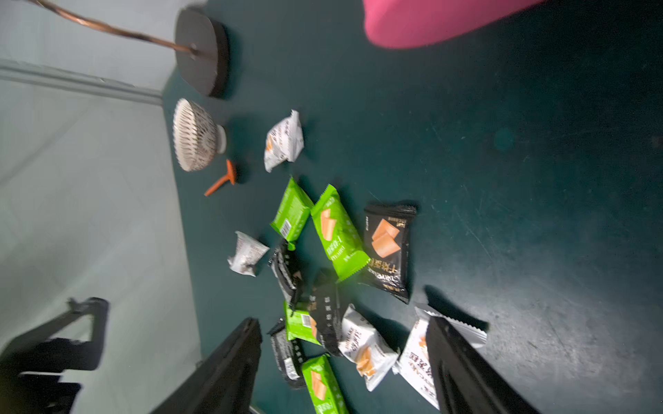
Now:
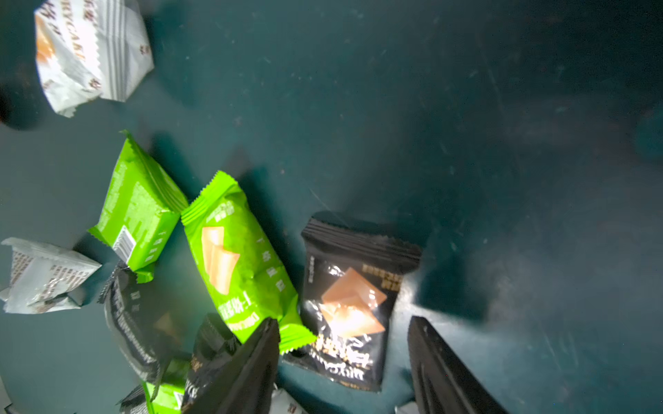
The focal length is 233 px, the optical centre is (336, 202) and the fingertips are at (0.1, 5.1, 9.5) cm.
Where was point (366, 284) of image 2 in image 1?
[390, 226]
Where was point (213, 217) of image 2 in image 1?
[326, 205]
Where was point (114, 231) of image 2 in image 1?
[281, 222]
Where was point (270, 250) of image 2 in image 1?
[350, 221]
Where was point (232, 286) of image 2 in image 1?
[333, 235]
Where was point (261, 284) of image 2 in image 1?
[345, 233]
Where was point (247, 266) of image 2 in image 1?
[339, 225]
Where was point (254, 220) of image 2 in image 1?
[343, 207]
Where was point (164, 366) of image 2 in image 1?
[297, 297]
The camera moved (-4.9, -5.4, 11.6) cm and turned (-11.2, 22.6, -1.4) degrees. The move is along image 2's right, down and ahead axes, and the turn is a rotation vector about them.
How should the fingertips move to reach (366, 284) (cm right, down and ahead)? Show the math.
In image 1: (390, 226)
Lens distortion: small
Corrected for the turn = (390, 226) rotated by (11.2, -22.6, 1.4) degrees = (296, 180)
Shift in y = 180 − 284 = -104 px
Pixels from centre = 180 − 202 = -22 px
Depth = (focal length × move down − pixels from centre × move ahead) / shift = (233 × (-5.4) − (-22) × 11.6) / (-104) = (-1258.2 − (-255.2)) / (-104) = -1003 / (-104) = 9.6 cm
Right of the camera ≈ 1.2 cm
Down from the camera ≈ 3.2 cm
Offset = (right, down, depth) − fingertips = (1.2, 3.2, 9.6) − (0.1, 5.1, 9.5) = (1.1, -1.9, 0.1) cm
Between the fingers? maybe
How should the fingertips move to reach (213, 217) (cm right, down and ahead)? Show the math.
In image 1: (326, 205)
Lens distortion: small
Corrected for the turn = (326, 205) rotated by (11.2, -22.6, 1.4) degrees = (226, 155)
Shift in y = 155 − 217 = -62 px
Pixels from centre = 155 − 202 = -47 px
Depth = (focal length × move down − pixels from centre × move ahead) / shift = (233 × (-5.4) − (-47) × 11.6) / (-62) = (-1258.2 − (-545.2)) / (-62) = -713 / (-62) = 11.5 cm
Right of the camera = (x − centre x) × depth / focal length = (213 − 336) × 11.5 / 233 = -6.1 cm
Down from the camera = (y − centre y) × depth / focal length = (217 − 202) × 11.5 / 233 = 0.7 cm
Offset = (right, down, depth) − fingertips = (-6.1, 0.7, 11.5) − (0.1, 5.1, 9.5) = (-6.2, -4.4, 2.0) cm
Between the fingers? no
